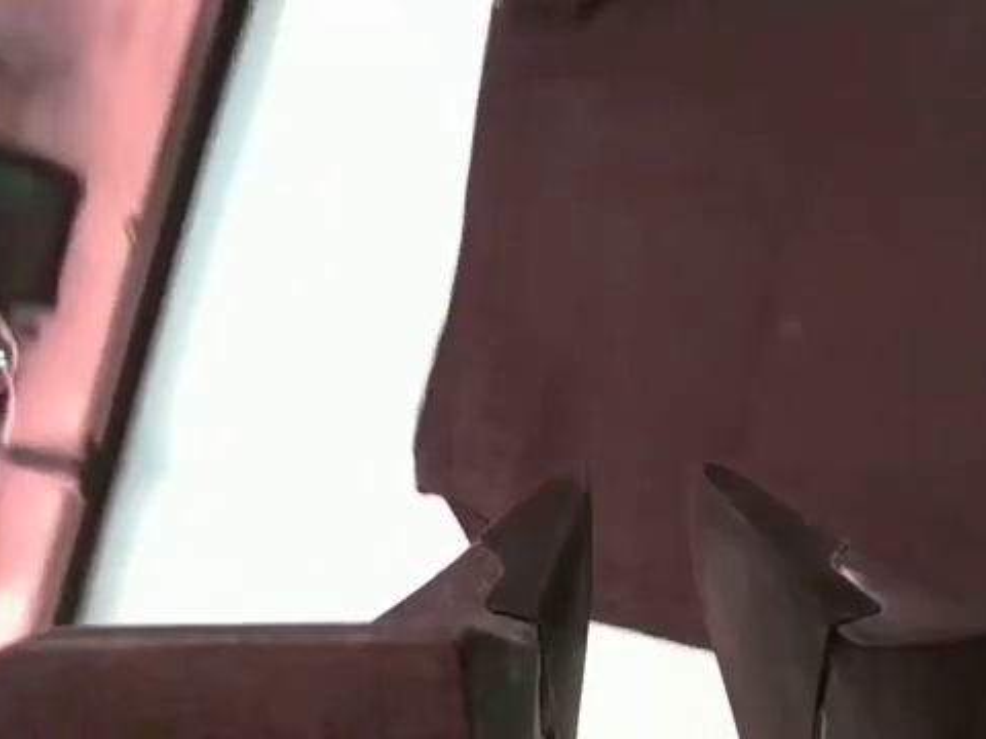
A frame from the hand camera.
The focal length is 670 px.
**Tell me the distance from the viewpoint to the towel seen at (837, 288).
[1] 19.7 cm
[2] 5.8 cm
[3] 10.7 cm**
[1]

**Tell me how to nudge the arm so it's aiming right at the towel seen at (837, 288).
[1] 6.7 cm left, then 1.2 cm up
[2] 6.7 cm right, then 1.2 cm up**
[2]

